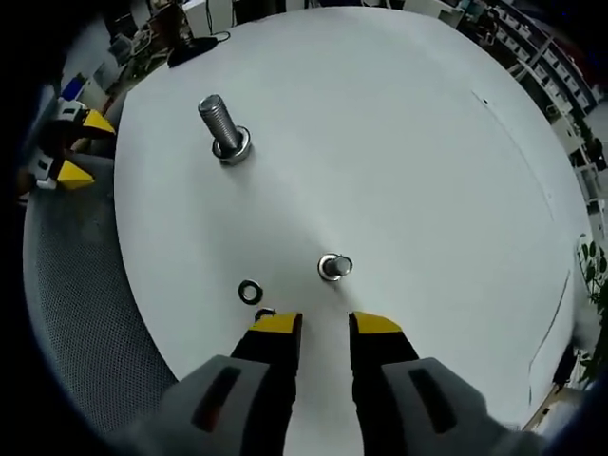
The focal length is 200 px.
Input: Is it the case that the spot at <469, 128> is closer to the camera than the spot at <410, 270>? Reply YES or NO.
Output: NO
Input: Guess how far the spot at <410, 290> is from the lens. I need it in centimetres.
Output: about 14.4 cm
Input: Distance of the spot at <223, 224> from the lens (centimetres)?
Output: about 15.3 cm
